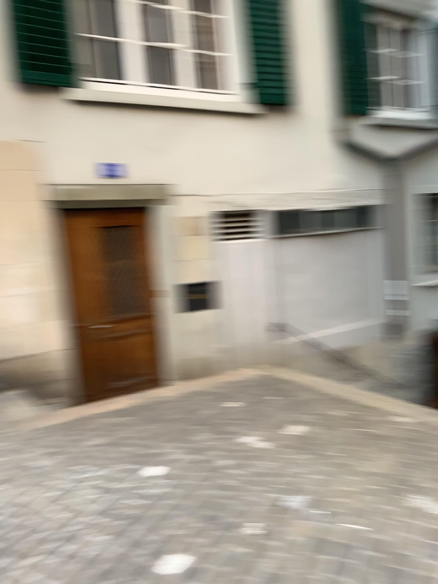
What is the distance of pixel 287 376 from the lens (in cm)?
473

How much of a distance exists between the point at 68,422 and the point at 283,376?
6.77 feet

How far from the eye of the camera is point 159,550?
206 centimetres

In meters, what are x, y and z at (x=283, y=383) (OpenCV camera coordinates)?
(0.59, 0.89, 4.46)

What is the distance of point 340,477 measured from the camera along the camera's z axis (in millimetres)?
2543

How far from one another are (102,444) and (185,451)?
0.58 metres

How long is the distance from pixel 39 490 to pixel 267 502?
4.00 feet

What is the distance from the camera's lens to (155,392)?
4359mm

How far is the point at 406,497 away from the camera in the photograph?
7.63 ft

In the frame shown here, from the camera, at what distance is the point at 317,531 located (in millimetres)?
2092

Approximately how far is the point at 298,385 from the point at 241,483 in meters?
1.90

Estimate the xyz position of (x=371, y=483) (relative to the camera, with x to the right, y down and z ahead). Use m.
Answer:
(0.78, 1.00, 2.46)

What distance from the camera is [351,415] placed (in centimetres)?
347

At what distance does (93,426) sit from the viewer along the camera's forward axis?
352cm

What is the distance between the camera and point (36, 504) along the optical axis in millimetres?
2467

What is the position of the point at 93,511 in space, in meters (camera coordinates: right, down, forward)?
(-0.61, 1.10, 2.37)
